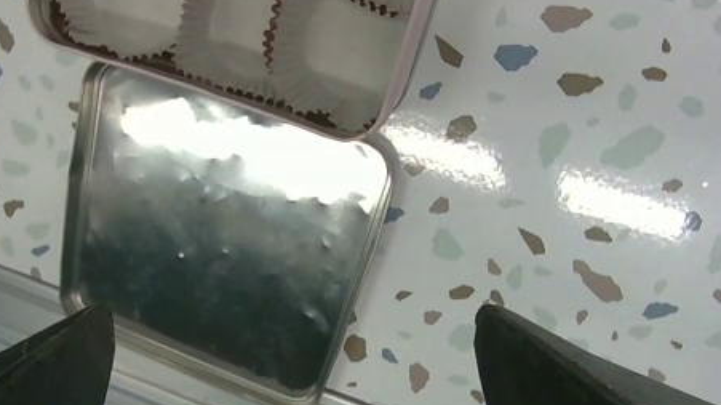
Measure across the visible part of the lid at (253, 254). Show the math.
Physical size ≈ 19.0 cm
Edges: (69, 194), (357, 288)
Size in the image = √((357 − 69)² + (288 − 194)²) = 303 px
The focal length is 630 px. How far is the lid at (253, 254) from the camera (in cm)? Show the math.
Depth = focal length × physical size ÷ size in the image = 630 × 19.0 ÷ 303 = 39.5 cm
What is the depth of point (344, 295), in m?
0.367
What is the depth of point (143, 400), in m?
0.445
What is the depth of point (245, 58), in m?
0.326
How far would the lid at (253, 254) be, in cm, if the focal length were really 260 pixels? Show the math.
Depth = focal length × physical size ÷ size in the image = 260 × 19.0 ÷ 303 = 16.3 cm
